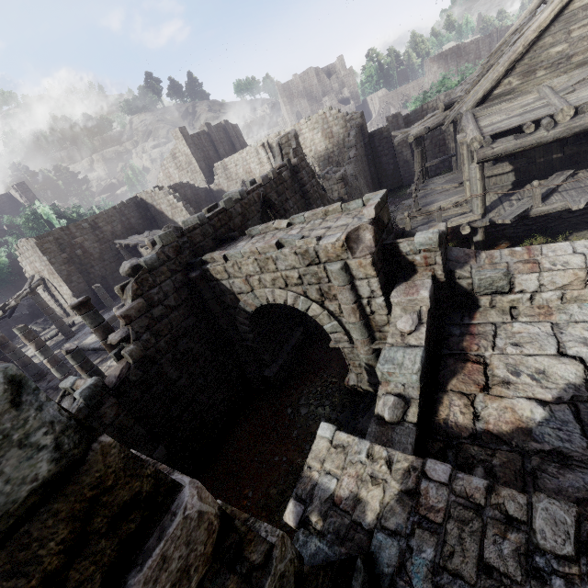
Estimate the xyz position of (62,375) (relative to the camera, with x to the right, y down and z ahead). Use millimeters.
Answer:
(-10948, 3852, 13930)

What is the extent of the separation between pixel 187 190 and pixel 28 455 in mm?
37245

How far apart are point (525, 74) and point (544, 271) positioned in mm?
8902

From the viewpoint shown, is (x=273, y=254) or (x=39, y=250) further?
(x=39, y=250)

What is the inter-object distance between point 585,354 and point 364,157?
84.0 feet

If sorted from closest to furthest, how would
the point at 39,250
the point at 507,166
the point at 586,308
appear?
the point at 586,308 → the point at 507,166 → the point at 39,250

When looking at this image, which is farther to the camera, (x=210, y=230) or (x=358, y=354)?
(x=210, y=230)

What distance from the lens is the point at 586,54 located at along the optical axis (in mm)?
9367

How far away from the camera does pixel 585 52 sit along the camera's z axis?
935cm

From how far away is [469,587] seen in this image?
2.54 meters

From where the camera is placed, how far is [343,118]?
26.8m

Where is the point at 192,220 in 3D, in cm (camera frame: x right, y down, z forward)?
(-324, -236, 938)

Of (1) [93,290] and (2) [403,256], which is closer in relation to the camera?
(2) [403,256]

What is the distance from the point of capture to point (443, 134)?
26.5 metres

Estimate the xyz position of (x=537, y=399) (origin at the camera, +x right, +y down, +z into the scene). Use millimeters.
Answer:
(3805, 1641, 4586)

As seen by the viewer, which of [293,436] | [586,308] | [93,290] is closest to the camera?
[586,308]

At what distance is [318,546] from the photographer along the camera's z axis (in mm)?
3016

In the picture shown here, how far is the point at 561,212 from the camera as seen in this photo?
11.3 meters

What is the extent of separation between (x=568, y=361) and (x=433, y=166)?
91.5 feet

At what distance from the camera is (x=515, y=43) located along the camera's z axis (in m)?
10.6

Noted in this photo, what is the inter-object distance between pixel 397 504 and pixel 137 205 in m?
32.2

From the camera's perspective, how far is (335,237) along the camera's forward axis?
20.2ft

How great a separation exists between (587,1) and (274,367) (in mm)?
14753
